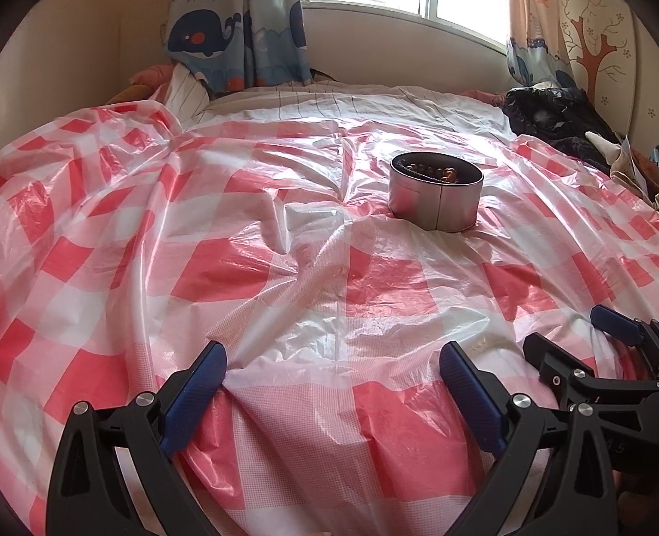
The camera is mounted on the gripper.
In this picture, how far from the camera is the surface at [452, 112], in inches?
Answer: That's 28 inches.
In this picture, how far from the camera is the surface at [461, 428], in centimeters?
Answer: Somewhere near 9 centimeters.
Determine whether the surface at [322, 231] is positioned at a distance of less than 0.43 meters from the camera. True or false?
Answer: true
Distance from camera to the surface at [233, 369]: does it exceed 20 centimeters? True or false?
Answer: false
